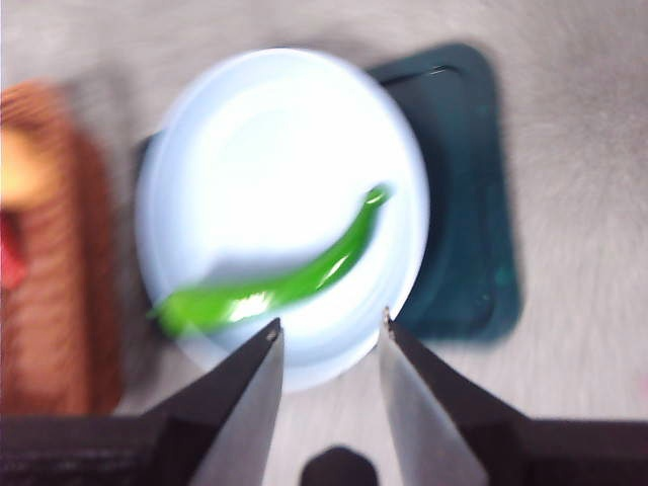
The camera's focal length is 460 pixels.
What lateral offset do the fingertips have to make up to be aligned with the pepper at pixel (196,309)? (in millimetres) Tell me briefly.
83 millimetres to the left or so.
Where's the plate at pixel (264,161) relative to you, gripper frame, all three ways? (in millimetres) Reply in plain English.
44 millimetres to the left, 13 millimetres up and 183 millimetres forward, gripper frame.
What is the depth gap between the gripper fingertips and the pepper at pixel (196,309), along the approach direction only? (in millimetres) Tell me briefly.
Around 132 millimetres forward.
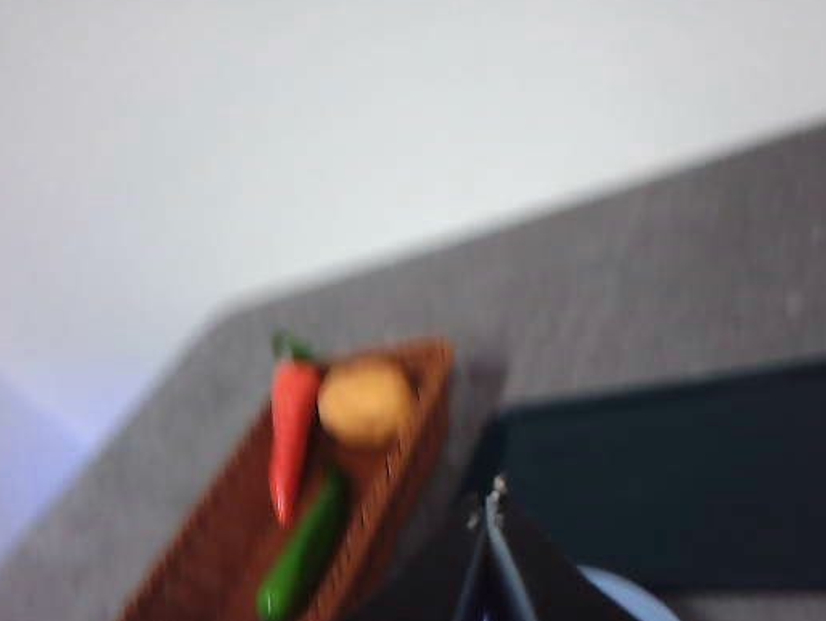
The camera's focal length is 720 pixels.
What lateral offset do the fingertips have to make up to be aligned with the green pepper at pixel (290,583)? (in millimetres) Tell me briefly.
133 millimetres to the left or so.
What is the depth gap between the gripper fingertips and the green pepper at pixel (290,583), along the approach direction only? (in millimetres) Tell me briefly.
Around 294 millimetres forward.
